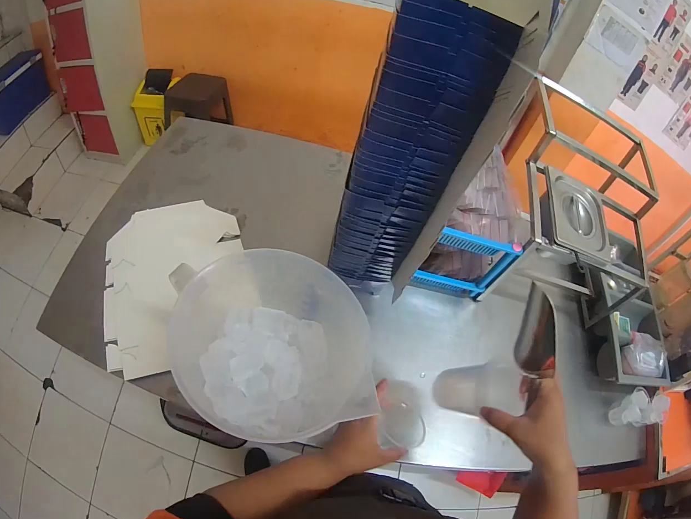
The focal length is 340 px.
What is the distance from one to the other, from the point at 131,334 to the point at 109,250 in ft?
0.682

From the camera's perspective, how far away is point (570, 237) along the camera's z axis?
0.513m

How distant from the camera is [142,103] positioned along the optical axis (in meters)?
1.472

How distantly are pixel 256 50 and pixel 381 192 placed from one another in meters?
1.520

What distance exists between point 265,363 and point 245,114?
1716 millimetres

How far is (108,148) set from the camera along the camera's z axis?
151.5 cm

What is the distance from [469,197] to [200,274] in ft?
1.631

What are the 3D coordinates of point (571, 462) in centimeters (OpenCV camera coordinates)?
(23.8, 21.4, 25.2)

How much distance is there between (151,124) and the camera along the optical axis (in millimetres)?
1656

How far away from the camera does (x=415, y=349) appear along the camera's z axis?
619mm

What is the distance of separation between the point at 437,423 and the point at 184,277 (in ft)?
1.553

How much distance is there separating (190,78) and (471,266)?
1782 millimetres

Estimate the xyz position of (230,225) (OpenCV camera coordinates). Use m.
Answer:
(-0.240, -0.072, 0.682)

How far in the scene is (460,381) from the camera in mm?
379

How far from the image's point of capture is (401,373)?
0.582 meters

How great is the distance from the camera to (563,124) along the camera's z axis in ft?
4.329

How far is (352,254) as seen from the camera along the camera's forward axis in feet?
1.801

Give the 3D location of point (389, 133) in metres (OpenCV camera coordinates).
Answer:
(0.047, -0.136, 0.349)

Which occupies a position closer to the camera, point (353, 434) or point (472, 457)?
point (353, 434)
